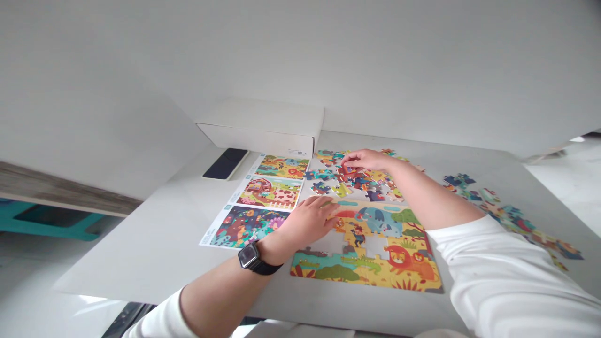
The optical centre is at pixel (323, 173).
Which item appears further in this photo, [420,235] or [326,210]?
[420,235]

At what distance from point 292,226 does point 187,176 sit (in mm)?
410

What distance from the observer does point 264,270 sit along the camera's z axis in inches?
9.35

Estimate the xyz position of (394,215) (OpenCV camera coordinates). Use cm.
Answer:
(19.7, 15.3, 40.7)

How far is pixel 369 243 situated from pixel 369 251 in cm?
2.2

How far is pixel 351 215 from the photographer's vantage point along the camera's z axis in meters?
0.396

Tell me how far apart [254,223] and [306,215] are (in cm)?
15.5

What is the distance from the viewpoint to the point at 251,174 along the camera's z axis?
0.463m

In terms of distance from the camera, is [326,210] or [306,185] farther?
[306,185]

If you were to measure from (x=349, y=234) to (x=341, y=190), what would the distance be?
0.156 metres

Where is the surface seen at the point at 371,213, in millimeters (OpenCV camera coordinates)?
(132, 145, 403)

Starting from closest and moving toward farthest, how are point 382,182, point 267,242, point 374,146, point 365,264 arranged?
1. point 267,242
2. point 365,264
3. point 382,182
4. point 374,146

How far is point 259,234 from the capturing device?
1.140 ft

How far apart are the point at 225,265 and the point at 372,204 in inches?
14.32

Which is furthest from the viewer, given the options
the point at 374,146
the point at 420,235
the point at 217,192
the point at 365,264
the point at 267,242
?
the point at 374,146

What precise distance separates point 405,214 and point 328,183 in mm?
245

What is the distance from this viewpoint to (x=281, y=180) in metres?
0.458

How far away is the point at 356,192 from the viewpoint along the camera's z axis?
1.466ft

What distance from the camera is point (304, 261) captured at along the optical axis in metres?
0.319

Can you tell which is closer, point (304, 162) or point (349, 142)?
point (304, 162)

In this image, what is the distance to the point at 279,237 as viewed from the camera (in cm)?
27.0

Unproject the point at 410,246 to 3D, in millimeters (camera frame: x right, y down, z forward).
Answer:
(211, 235, 357)

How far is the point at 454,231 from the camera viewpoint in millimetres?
278
